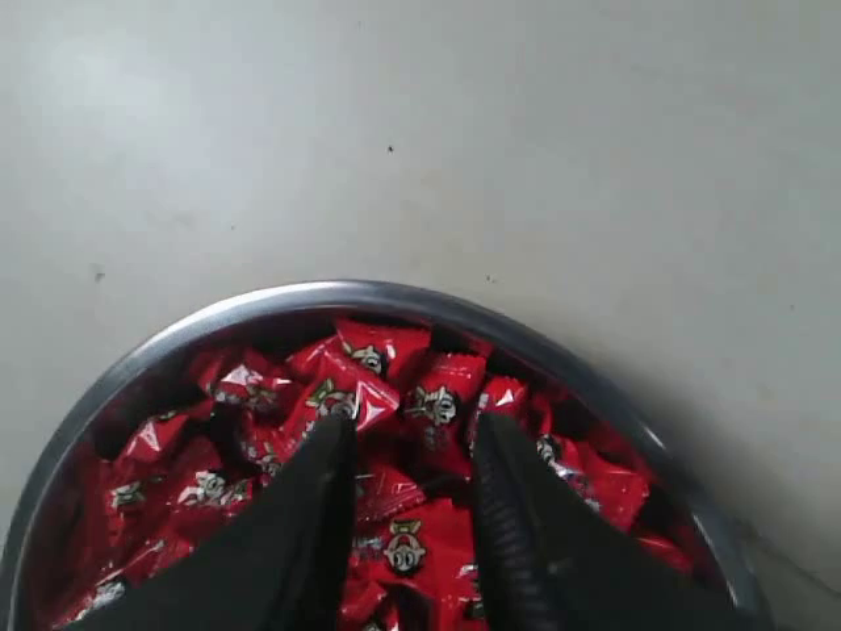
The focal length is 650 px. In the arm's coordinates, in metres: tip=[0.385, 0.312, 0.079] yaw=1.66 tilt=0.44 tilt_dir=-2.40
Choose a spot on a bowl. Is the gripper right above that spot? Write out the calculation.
Bowl: pixel (281, 318)
Where the gripper would land: (483, 391)
Error right in the picture ≈ -0.059 m
Error up in the picture ≈ 0.020 m
Picture right, in the arm's axes = (cos(yaw), sin(yaw)) = (cos(1.66), sin(1.66)) = (-0.089, 0.996)
Picture up, in the arm's axes = (-sin(yaw), cos(yaw)) = (-0.996, -0.089)
Move = error right × picture right + error up × picture up = -0.059 × (-0.089, 0.996) + 0.020 × (-0.996, -0.089) = (-0.015, -0.061) m
Goal = tip + move = (0.385, 0.312) + (-0.015, -0.061) = (0.370, 0.251) m
Length of the move = √((-0.015)² + (-0.061)²) = 0.063 m
Lined up (within 0.02 m)? 0.063 ≥ 0.02, so no
